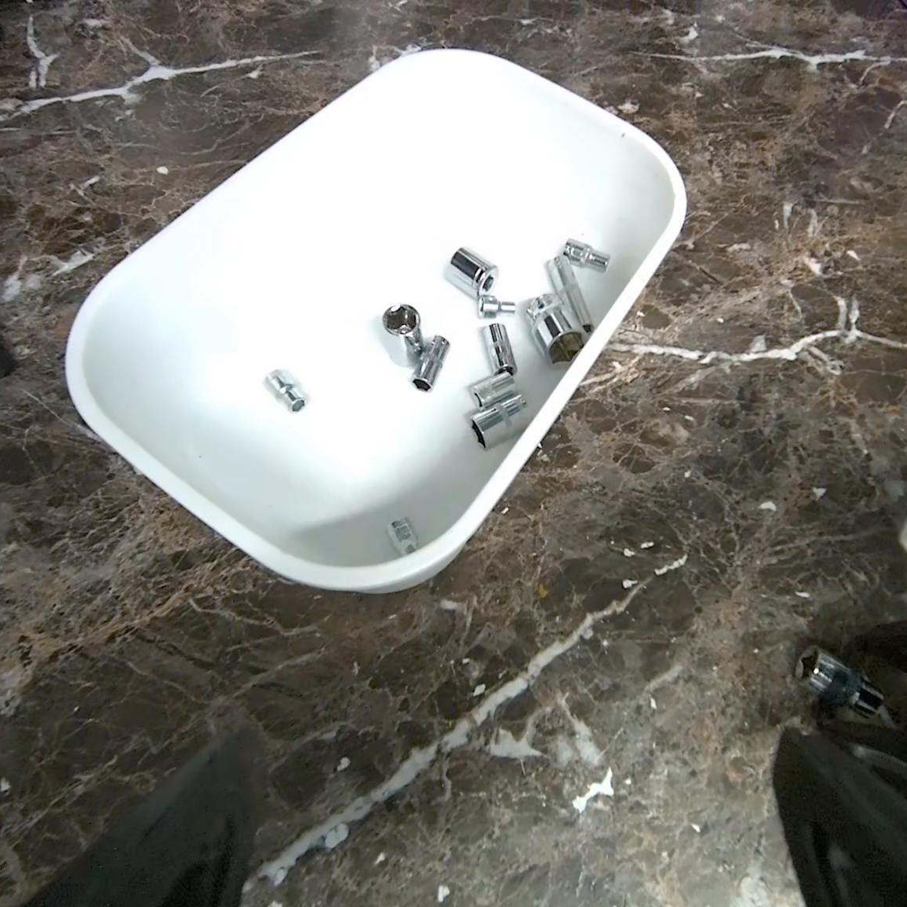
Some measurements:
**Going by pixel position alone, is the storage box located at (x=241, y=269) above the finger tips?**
yes

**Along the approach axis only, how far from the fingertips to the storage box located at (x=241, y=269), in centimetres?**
~18.3 centimetres

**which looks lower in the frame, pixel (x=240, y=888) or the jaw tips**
pixel (x=240, y=888)

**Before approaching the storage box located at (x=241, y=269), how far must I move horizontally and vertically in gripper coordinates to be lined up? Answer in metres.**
left: 0.126 metres and up: 0.051 metres

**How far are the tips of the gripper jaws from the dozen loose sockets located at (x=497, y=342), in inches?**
~8.0 inches

